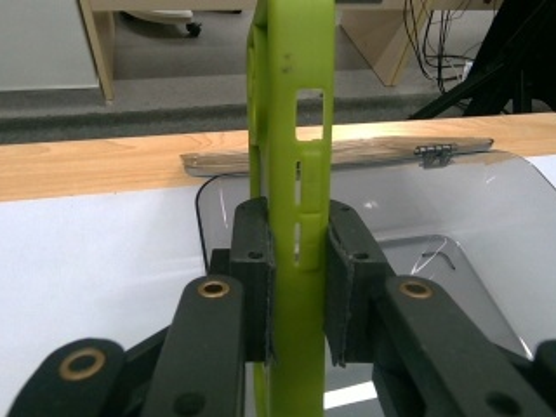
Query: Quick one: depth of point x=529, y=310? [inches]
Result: about 12.2 inches
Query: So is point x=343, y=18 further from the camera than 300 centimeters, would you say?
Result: no
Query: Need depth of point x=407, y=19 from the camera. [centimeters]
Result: about 145.1 centimeters
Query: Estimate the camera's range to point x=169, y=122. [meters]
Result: about 1.344 meters
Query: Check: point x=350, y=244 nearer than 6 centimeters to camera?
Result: no
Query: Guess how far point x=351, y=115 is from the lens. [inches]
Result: about 61.2 inches
